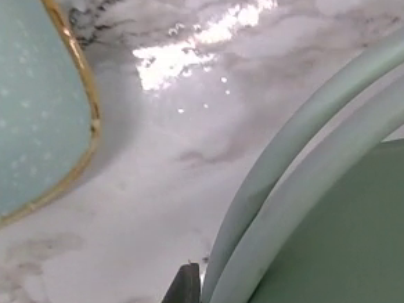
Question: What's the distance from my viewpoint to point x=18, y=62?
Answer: 18.1 centimetres.

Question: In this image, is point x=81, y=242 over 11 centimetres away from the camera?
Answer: Yes.

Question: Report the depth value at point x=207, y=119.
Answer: 18.8 centimetres.

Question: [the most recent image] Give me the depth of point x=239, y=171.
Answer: 18.9 centimetres.

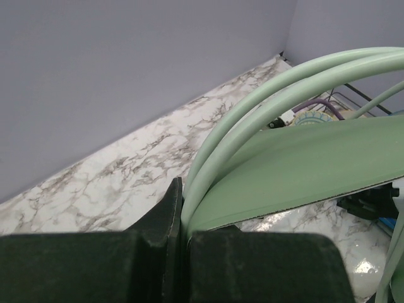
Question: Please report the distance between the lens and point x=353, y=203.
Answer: 37.1 centimetres.

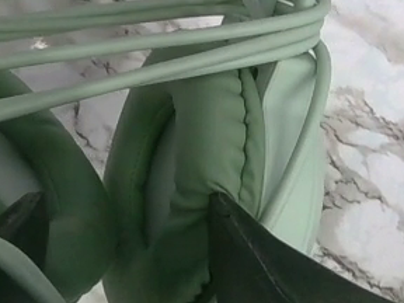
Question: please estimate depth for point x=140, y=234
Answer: 16.8 centimetres.

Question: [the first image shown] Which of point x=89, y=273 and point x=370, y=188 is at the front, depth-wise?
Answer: Point x=370, y=188.

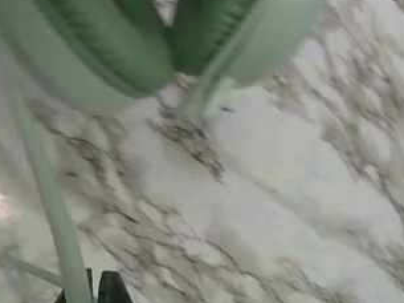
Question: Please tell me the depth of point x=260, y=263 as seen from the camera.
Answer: 40.1 centimetres.

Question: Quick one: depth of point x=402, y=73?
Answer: 49.5 centimetres.

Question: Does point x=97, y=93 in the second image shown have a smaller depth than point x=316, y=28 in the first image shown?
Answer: No.

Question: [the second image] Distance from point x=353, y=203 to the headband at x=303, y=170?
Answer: 35.7 centimetres.

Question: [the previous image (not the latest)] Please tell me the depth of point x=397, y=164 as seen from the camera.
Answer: 37.9 centimetres.

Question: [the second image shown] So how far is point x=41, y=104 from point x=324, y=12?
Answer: 83.9 centimetres.

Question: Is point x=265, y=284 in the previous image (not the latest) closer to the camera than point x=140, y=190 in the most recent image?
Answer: Yes.

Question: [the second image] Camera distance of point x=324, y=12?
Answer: 76.3 centimetres.

